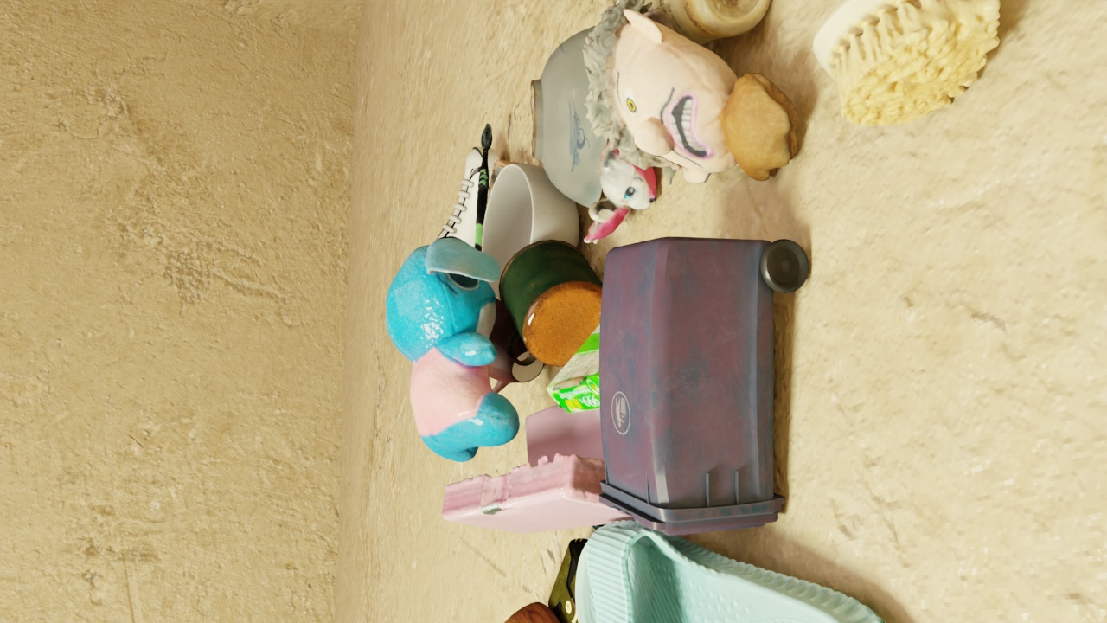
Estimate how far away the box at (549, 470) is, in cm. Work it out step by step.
Opposite edges: (444, 490), (604, 473)
Real size across the line of sight ≈ 12.7 cm
Apparent size = √((604 - 444)² + (490 - 473)²) = 161 px
Focal length ≈ 790 px
Depth = focal length × real size / apparent size = 790 × 12.7 / 161 = 62.3 cm
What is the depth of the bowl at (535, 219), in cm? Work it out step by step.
Opposite edges: (505, 165), (505, 267)
Real size across the line of sight ≈ 9.8 cm
Apparent size = 267 - 165 = 102 px
Depth = focal length × real size / apparent size = 790 × 9.8 / 102 = 75.9 cm
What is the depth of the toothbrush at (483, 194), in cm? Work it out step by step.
Opposite edges: (487, 124), (478, 249)
Real size across the line of sight ≈ 14.8 cm
Apparent size = √((487 - 478)² + (249 - 124)²) = 125 px
Depth = focal length × real size / apparent size = 790 × 14.8 / 125 = 93.5 cm
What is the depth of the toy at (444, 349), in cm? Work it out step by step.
Opposite edges: (437, 239), (465, 461)
Real size across the line of sight ≈ 20.0 cm
Apparent size = √((465 - 437)² + (461 - 239)²) = 224 px
Depth = focal length × real size / apparent size = 790 × 20.0 / 224 = 70.5 cm
